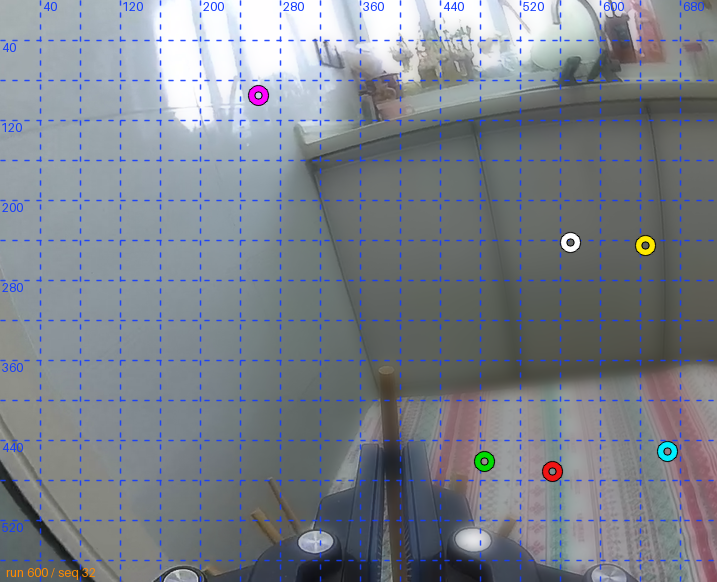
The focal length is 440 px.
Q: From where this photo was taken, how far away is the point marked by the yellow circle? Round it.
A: 85 cm.
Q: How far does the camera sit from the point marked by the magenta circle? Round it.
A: 87 cm.
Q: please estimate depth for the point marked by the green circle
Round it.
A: 52 cm.
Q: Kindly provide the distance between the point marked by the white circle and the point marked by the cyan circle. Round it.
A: 59 cm.
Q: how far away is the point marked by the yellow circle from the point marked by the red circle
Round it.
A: 66 cm.
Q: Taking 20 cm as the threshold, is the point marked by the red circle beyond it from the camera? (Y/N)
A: Y.
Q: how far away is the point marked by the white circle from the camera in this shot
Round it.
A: 92 cm.
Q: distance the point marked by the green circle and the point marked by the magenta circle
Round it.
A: 83 cm.
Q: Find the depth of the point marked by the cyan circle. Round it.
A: 42 cm.
